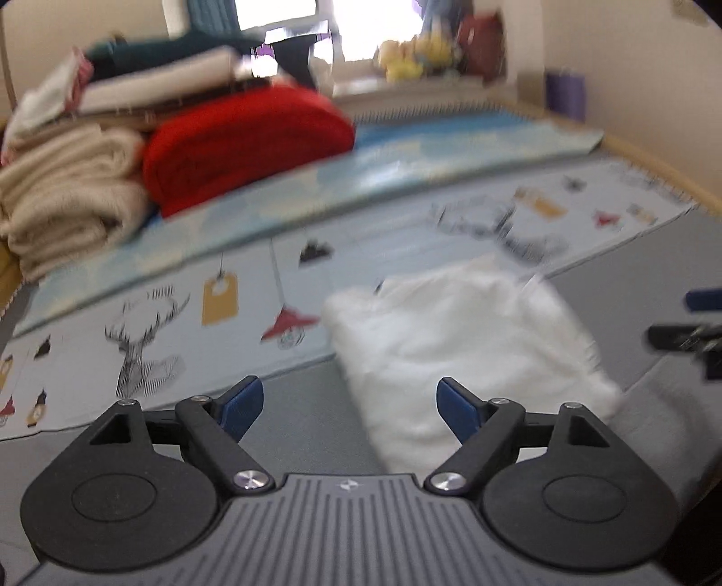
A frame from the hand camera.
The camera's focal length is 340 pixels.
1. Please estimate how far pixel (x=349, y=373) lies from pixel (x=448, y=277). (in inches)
6.3 inches
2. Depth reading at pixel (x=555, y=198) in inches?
23.1 inches
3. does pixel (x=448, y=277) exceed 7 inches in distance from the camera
yes
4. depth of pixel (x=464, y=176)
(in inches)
27.5 inches
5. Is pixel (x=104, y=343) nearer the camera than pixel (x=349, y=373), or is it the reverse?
pixel (x=349, y=373)
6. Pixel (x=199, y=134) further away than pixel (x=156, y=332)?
yes
